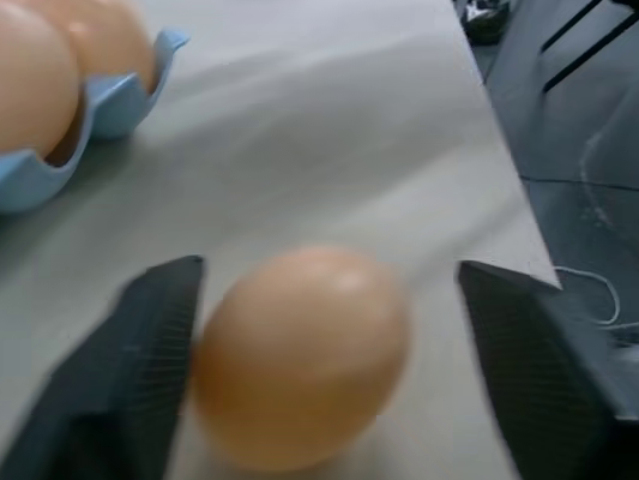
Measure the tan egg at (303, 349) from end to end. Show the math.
True span ≈ 4.9 cm
Edges: (238, 464), (358, 254)
Span in the image = √((358 - 238)² + (464 - 254)²) = 242 px
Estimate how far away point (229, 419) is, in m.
0.087
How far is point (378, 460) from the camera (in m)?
0.102
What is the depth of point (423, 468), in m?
0.100
